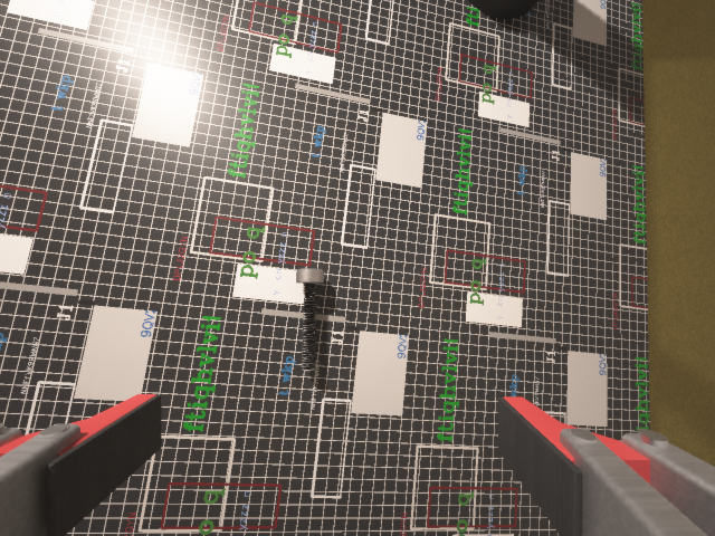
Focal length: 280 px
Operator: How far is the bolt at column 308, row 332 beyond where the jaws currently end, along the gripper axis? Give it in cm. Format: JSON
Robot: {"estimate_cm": 10.3}
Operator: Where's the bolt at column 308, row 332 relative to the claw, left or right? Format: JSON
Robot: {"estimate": "left"}
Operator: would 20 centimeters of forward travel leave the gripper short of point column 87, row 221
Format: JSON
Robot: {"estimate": false}
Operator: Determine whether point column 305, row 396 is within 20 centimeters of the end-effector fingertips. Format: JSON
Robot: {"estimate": true}
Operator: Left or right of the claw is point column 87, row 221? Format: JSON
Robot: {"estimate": "left"}
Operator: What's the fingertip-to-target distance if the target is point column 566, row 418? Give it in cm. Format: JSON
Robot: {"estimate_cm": 23.8}
